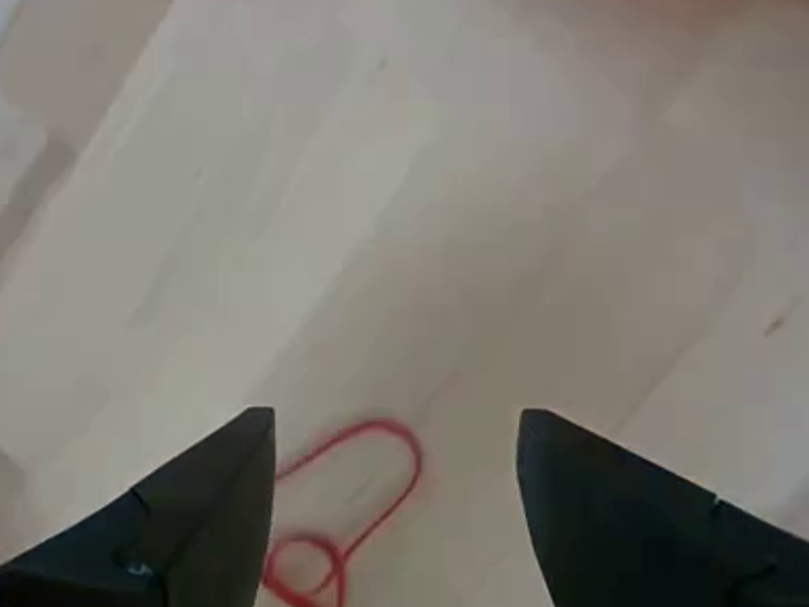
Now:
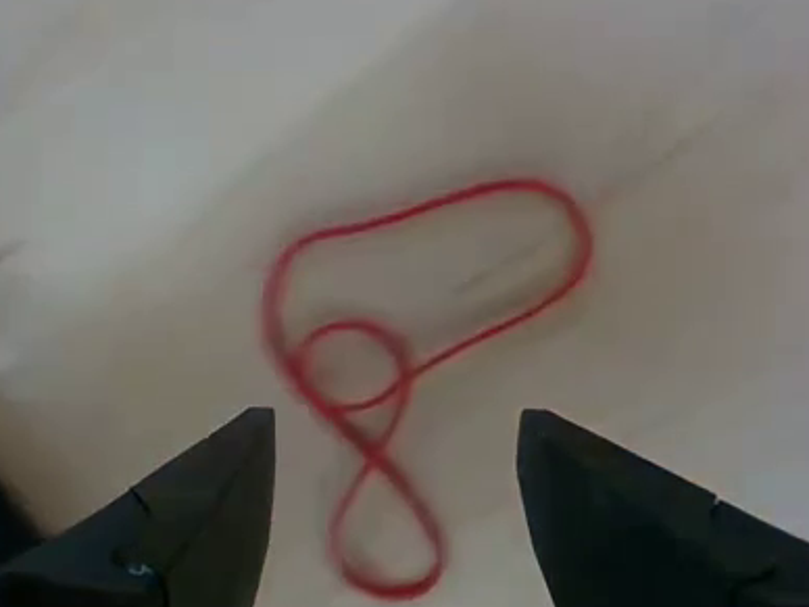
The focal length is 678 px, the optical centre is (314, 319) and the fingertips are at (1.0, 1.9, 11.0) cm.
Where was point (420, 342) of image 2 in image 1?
[340, 539]
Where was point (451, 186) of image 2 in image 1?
[338, 429]
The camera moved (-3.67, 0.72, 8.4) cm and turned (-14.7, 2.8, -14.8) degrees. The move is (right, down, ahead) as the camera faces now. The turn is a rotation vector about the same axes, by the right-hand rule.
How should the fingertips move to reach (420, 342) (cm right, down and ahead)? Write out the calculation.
Same point in image 1: (340, 539)
Lens distortion: small
Corrected for the turn = (340, 539) rotated by (14.7, -2.8, 14.8) degrees = (274, 355)
Shift in x = 274 - 420 = -146 px
Pixels from centre = 274 - 314 = -40 px
Depth = (focal length * move right - pixels from centre * move ahead) / shift = (678 * (-3.67) - (-40) * 8.4) / (-146) = (-2488.26 - (-336)) / (-146) = -2152.26 / (-146) = 14.7 cm
Right of the camera = (x - centre x) * depth / focal length = (420 - 314) * 14.7 / 678 = 2.3 cm
Down from the camera = (y - centre y) * depth / focal length = (342 - 319) * 14.7 / 678 = 0.5 cm
Offset = (right, down, depth) - fingertips = (2.3, 0.5, 14.7) - (1.0, 1.9, 11.0) = (1.3, -1.4, 3.7) cm
If I closed now, would that point be between the fingertips? no
